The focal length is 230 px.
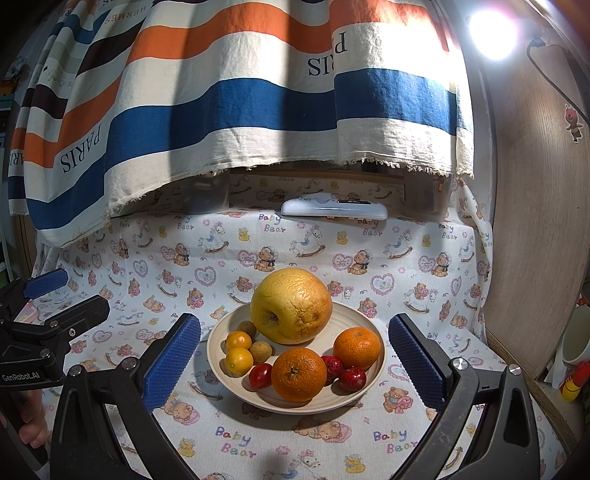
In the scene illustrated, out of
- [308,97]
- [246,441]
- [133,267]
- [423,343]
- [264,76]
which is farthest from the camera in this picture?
[133,267]

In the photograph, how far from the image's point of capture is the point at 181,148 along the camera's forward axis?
252 mm

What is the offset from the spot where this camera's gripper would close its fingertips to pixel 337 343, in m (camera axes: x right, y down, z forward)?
(0.042, 0.059, 0.085)

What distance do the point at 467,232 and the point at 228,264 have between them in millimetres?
380

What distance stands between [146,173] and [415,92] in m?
0.32

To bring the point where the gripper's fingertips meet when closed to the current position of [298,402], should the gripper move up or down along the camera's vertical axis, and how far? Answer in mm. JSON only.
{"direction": "down", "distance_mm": 102}

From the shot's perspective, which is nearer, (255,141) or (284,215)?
(255,141)

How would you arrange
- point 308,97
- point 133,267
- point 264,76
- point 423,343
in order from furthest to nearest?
point 133,267 > point 308,97 > point 264,76 > point 423,343

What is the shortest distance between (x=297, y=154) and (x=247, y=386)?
298mm

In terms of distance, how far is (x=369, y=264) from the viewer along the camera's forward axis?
1.020ft

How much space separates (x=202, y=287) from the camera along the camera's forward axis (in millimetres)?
327

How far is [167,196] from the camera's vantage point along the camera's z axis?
15.98 inches

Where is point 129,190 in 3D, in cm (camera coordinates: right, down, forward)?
(-18.7, -6.6, 19.9)

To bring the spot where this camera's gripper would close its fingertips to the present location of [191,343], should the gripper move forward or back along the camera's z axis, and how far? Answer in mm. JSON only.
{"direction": "back", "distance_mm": 39}

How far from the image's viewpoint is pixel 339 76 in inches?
8.37

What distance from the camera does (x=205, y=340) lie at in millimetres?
257

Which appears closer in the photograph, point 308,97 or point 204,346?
point 204,346

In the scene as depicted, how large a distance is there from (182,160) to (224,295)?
0.21 m

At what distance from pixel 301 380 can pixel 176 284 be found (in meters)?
0.26

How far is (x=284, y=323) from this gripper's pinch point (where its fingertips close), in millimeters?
99

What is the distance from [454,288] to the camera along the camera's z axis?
0.943 feet

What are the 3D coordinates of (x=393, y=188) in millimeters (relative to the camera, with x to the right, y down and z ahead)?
(188, -116, 394)

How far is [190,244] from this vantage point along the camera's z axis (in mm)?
308

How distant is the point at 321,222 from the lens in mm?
296

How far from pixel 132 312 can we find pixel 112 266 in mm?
113

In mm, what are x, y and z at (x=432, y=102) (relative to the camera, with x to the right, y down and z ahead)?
(158, -169, 185)
